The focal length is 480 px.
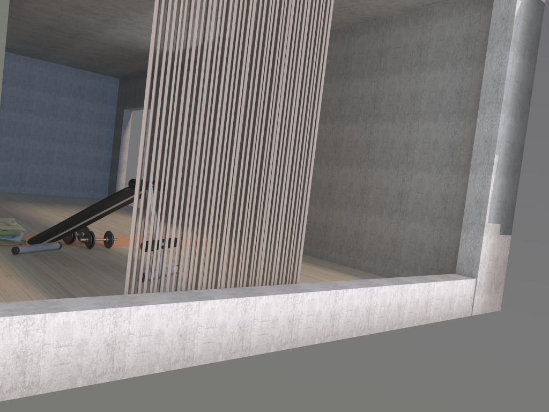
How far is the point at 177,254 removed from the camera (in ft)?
7.66

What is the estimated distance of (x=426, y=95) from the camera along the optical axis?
4.73 m

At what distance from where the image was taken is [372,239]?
16.8ft

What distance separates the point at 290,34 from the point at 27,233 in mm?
3841

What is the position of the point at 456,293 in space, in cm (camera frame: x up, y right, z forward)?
(-69, 142, 372)

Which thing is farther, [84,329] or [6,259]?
[6,259]

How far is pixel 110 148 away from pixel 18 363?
32.1ft

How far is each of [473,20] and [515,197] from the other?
5.50 feet

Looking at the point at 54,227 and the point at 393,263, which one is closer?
the point at 54,227

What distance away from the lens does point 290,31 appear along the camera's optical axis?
2.63 meters

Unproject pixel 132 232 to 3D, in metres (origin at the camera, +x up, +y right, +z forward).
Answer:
(-0.12, -0.65, 2.18)

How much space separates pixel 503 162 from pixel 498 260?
2.79ft

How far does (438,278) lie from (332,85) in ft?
9.55

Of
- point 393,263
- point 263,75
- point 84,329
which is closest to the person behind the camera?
point 84,329

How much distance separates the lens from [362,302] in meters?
2.98

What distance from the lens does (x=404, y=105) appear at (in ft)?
16.1

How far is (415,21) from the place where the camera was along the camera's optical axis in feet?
16.0

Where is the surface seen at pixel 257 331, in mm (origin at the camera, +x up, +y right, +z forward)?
(-645, -90, 2448)

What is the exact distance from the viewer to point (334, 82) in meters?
5.69

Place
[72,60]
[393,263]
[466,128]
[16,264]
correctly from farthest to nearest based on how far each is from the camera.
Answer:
[72,60], [393,263], [466,128], [16,264]

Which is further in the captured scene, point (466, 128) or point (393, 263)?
point (393, 263)

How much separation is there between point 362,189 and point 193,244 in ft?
10.6

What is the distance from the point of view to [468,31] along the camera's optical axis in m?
4.43
